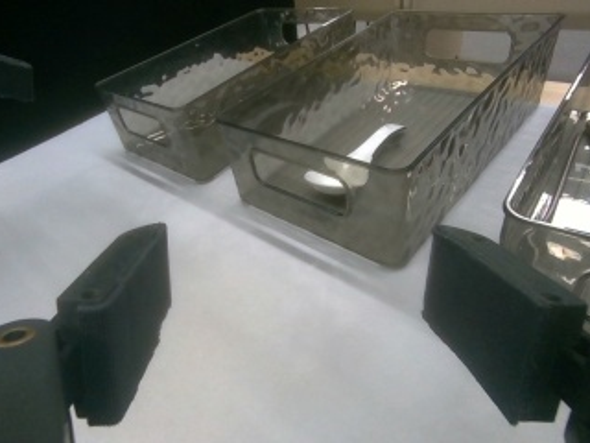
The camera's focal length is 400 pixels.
Measured from the camera, the closer of the spot at (200, 67) and the spot at (373, 395) is the spot at (373, 395).
Relative to the camera, the spot at (542, 96) sits at a depth of four hundred millimetres.
The range from the camera to the spot at (227, 133) is two hundred eighty-seven millimetres.
The 3D distance between the spot at (207, 124) and the spot at (542, 96) comes to three hundred eighteen millimetres.
The direct distance between the spot at (200, 67) and the spot at (373, 395) works out to four hundred thirty-four millimetres.
Straight-line distance, the spot at (273, 261) to the spot at (47, 263): one hundred ninety millimetres.
Of the pair the spot at (207, 124) and the spot at (273, 261), the one farther out is the spot at (207, 124).
